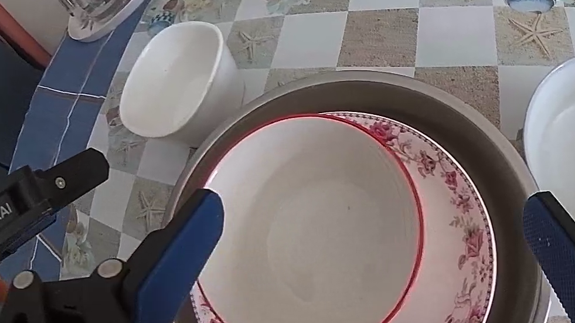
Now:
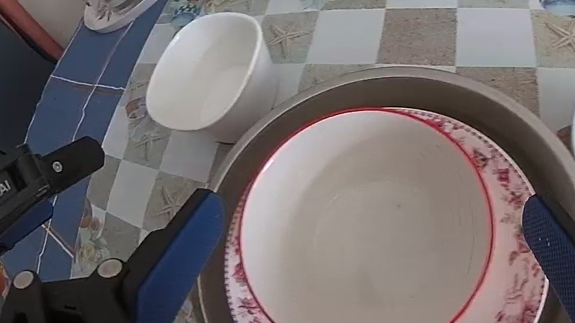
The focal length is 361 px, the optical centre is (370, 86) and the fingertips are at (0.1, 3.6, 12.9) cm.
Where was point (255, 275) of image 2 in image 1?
[207, 275]
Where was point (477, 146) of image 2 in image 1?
[424, 149]
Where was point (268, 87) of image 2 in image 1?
[232, 93]
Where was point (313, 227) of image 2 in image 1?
[268, 230]
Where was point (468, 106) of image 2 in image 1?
[418, 109]
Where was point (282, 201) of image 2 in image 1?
[234, 205]
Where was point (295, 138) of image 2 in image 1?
[240, 146]
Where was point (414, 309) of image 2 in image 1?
[363, 311]
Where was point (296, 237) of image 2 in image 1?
[250, 239]
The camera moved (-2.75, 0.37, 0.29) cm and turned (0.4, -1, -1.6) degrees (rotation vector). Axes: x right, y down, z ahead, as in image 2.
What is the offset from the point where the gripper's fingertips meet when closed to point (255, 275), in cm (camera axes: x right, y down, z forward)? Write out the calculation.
Same point in image 1: (207, 275)
Lens distortion: too large to triangulate
Estimated depth ≈ 14.5 cm
Right of the camera ≈ -5.3 cm
Down from the camera ≈ 8.8 cm
From the fingertips = (right, down, depth) - fingertips = (-5.3, 8.8, 14.5) - (0.1, 3.6, 12.9) = (-5.4, 5.2, 1.6) cm
Is that point where the fingertips would close? no
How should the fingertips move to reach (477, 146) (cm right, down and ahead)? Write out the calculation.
Same point in image 1: (424, 149)
Lens distortion: too large to triangulate
Estimated depth ≈ 19.4 cm
Right of the camera ≈ 6.0 cm
Down from the camera ≈ 3.4 cm
From the fingertips = (right, down, depth) - fingertips = (6.0, 3.4, 19.4) - (0.1, 3.6, 12.9) = (5.9, -0.2, 6.5) cm
Is that point where the fingertips would close? no
